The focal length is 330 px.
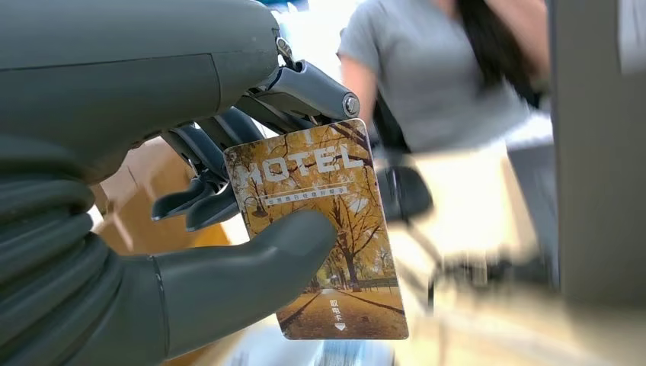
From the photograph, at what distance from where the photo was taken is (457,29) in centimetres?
68.4

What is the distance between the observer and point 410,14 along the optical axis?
68.9 centimetres

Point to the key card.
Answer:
(360, 248)
